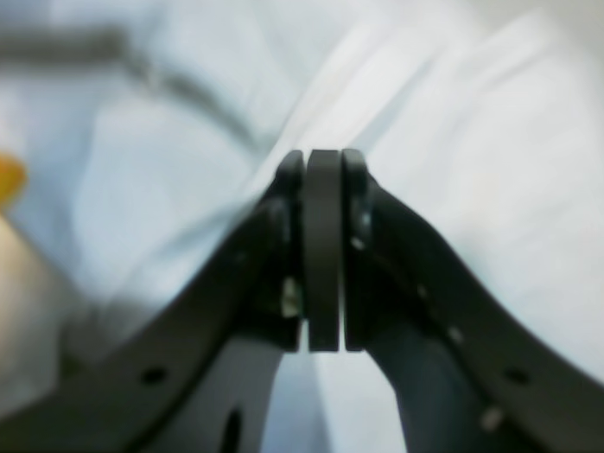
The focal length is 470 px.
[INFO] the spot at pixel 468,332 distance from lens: 6 centimeters.
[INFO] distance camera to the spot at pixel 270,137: 18 centimeters.
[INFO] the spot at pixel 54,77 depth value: 19 centimeters.
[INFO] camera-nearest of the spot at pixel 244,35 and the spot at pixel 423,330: The spot at pixel 423,330.
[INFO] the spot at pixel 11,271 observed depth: 18 centimeters.
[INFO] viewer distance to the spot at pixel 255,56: 19 centimeters.
